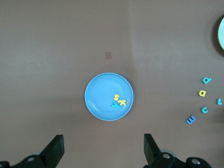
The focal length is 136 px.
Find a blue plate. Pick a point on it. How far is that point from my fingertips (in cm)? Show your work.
Where the fingertips would meet: pixel (104, 136), depth ≈ 16.4 cm
Blue plate: pixel (101, 105), depth ≈ 57.0 cm
Forward = object depth - fingertip depth = 57.0 - 16.4 = 40.6 cm
Right of the fingertips ≈ -3.8 cm
Down from the fingertips ≈ 2.0 cm
Distance = sqrt(forward^2 + right^2 + down^2) = sqrt(40.6^2 + (-3.8)^2 + 2.0^2) = 40.8 cm
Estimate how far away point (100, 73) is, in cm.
56.5
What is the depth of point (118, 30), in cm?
54.8
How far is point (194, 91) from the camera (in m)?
0.559
